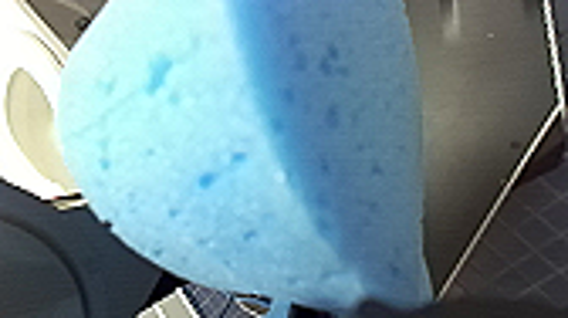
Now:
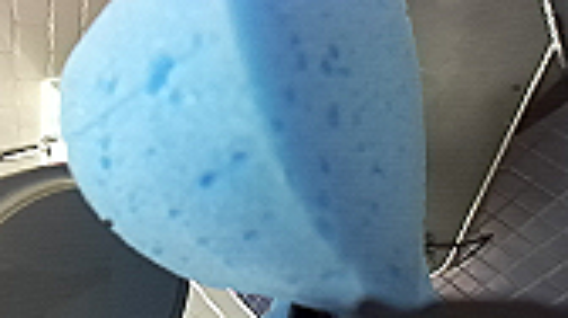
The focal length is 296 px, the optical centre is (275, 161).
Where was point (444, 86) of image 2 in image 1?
[440, 132]
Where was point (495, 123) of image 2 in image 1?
[489, 180]
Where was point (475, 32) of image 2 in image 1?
[479, 80]
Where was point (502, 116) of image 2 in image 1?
[497, 173]
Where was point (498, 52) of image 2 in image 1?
[501, 105]
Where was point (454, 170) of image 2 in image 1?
[440, 224]
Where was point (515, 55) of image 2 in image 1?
[518, 112]
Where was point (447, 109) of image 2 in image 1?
[441, 157]
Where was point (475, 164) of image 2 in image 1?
[463, 220]
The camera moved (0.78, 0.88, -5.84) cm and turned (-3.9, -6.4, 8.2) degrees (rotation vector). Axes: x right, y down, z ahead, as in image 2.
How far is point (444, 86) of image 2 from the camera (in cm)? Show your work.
Same point in image 1: (440, 132)
Lens distortion: small
Without the rotation = (440, 132) rotated by (3.9, 6.4, -8.2) degrees = (481, 81)
Disparity in x = 481 - 444 = 37 px
Pixels from centre = 481 - 275 = 206 px
Depth = (focal length · move right - pixels from centre · move ahead) / disparity = (296 · 0.78 - 206 · (-5.84)) / 37 = (230.88 - (-1203.04)) / 37 = 1433.92 / 37 = 38.8 cm
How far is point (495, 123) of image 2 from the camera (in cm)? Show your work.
Same point in image 1: (489, 180)
Lens distortion: small
Without the rotation = (489, 180) rotated by (3.9, 6.4, -8.2) degrees = (543, 125)
Disparity in x = 543 - 495 = 48 px
Pixels from centre = 543 - 275 = 268 px
Depth = (focal length · move right - pixels from centre · move ahead) / disparity = (296 · 0.78 - 268 · (-5.84)) / 48 = (230.88 - (-1565.12)) / 48 = 1796 / 48 = 37.4 cm
